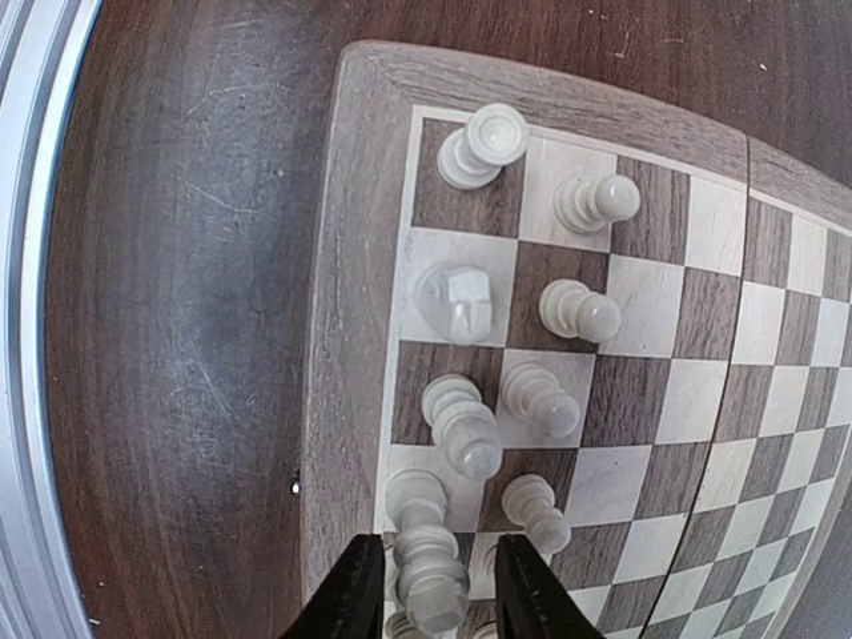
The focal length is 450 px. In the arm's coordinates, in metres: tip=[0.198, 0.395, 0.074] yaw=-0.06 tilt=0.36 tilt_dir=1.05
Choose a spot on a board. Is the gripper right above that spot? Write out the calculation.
Board: pixel (694, 479)
Spot straight below the gripper: (440, 558)
Offset right in the picture ≈ 0.103 m
Offset up in the picture ≈ -0.014 m (measured parallel to the ground, though from here the point appears above the landing spot)
Picture right, in the arm's axes = (cos(yaw), sin(yaw)) = (cos(-0.06), sin(-0.06)) = (0.998, -0.060)
Picture up, in the arm's axes = (-sin(yaw), cos(yaw)) = (0.060, 0.998)
Move = offset right · picture right + offset up · picture up = 0.103 · (0.998, -0.060) + (-0.014) · (0.060, 0.998) = (0.102, -0.020) m
Target = tip + move = (0.198, 0.395) + (0.102, -0.020) = (0.300, 0.375) m
Distance to move = √(0.102² + (-0.020)²) = 0.104 m
Lined up (within 0.02 m)? 0.104 ≥ 0.02, so no
